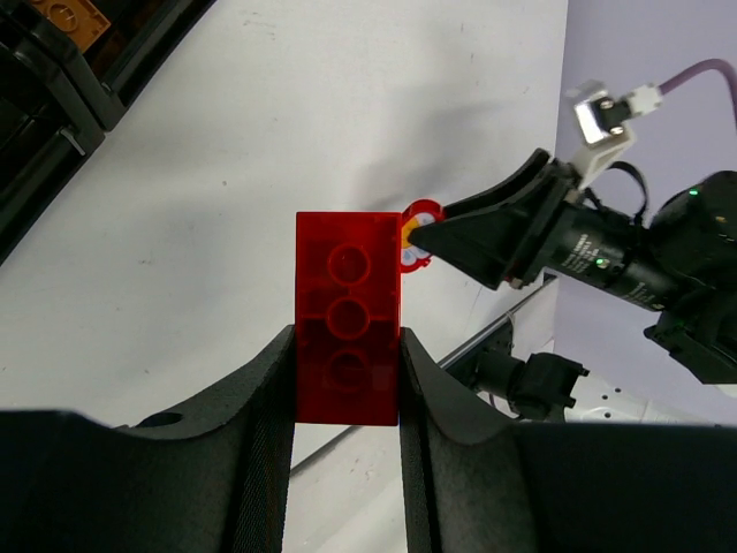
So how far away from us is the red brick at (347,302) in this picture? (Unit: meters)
It's about 0.129 m away.
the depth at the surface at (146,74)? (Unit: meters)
Its depth is about 0.240 m.
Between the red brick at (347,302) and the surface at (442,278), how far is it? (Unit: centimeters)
Close to 44.9 cm.
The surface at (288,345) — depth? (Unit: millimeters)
123 mm or so.
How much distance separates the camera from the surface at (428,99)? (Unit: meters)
Somewhere near 0.470 m.
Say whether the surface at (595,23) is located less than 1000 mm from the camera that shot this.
yes
